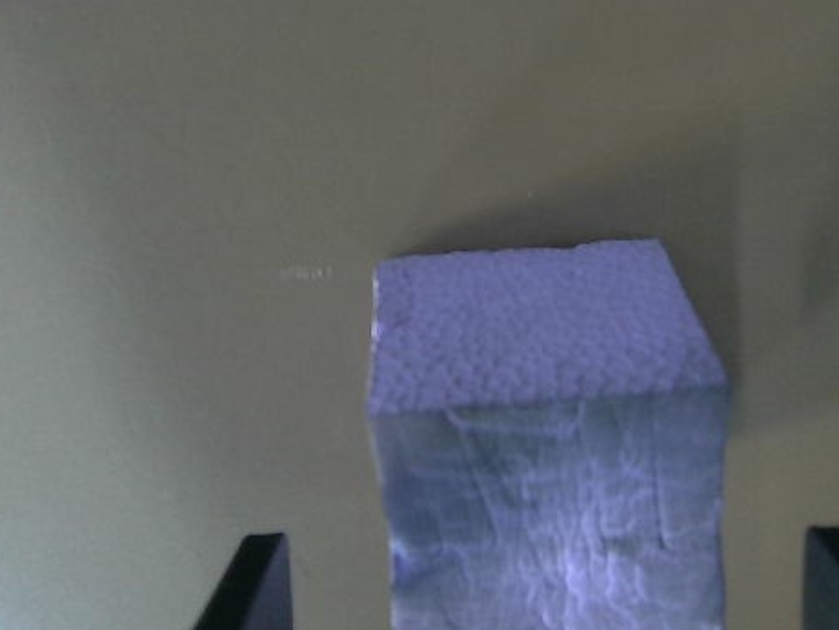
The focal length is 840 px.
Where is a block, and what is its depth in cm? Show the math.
Location: (548, 388)
Edge pixels: (377, 460), (721, 460)
Apparent size = 721 - 377 = 344 px
Actual size ≈ 5.6 cm
Distance = focal length · actual size / apparent size = 840 · 5.6 / 344 = 13.7 cm
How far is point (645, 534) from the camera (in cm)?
14.2
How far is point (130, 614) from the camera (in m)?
0.219
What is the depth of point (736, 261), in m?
0.184
